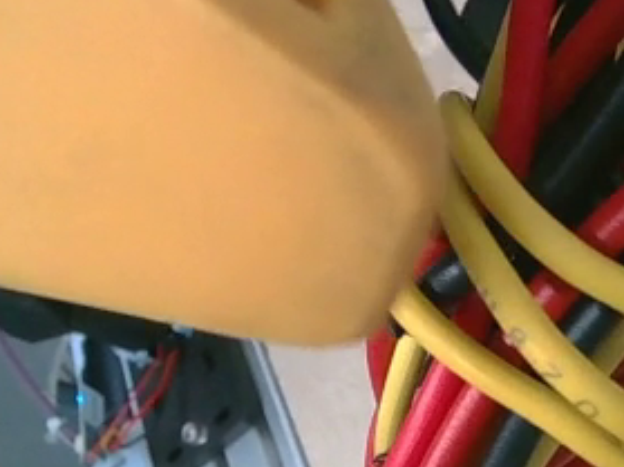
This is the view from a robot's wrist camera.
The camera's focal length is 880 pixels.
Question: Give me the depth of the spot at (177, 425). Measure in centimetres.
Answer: 46.1

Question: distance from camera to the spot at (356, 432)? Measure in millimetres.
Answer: 396

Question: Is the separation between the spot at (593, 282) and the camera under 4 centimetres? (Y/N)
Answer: N

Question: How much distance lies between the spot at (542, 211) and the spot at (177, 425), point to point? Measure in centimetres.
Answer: 41.6

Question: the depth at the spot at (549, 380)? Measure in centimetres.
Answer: 6.5

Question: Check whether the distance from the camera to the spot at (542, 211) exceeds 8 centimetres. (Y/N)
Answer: N

